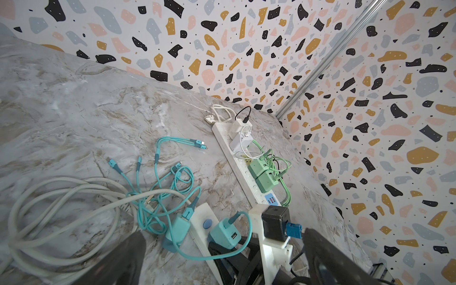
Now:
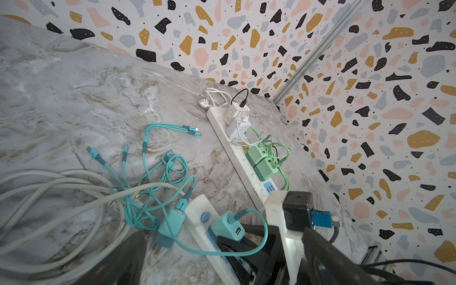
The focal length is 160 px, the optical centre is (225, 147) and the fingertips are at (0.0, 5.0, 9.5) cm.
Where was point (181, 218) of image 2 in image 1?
[187, 225]
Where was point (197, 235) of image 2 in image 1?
[199, 241]
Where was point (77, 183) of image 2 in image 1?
[98, 189]
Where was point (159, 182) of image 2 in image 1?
[168, 189]
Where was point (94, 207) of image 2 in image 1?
[110, 209]
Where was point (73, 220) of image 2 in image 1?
[93, 222]
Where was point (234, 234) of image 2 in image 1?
[230, 238]
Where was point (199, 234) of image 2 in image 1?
[201, 240]
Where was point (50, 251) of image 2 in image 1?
[74, 248]
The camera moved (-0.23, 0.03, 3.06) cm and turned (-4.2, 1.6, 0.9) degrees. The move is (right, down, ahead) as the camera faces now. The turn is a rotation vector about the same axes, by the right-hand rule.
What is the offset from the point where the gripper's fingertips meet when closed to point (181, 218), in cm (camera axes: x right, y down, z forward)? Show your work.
Same point in image 1: (187, 225)
Lens distortion: small
With the camera's turn undone = (187, 225) rotated by (4.2, -1.6, -0.9) degrees = (185, 212)
Parallax in y = 212 - 218 = -6 px, too small to triangulate
Depth ≈ 23.2 cm
Right of the camera ≈ -6.3 cm
Down from the camera ≈ 9.5 cm
Offset = (right, down, depth) - fingertips = (-6.3, 9.5, 23.2) - (0.0, 5.0, 9.5) = (-6.3, 4.5, 13.7) cm
Would the fingertips close on that exact spot? no
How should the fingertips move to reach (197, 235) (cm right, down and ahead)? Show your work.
Same point in image 1: (199, 241)
Lens distortion: small
With the camera's turn undone = (199, 241) rotated by (4.2, -1.6, -0.9) degrees = (197, 227)
Parallax in y = 227 - 235 = -8 px, too small to triangulate
Depth ≈ 26.0 cm
Right of the camera ≈ -4.5 cm
Down from the camera ≈ 13.4 cm
Offset = (right, down, depth) - fingertips = (-4.5, 13.4, 26.0) - (0.0, 5.0, 9.5) = (-4.5, 8.4, 16.5) cm
Would the fingertips close on that exact spot? no
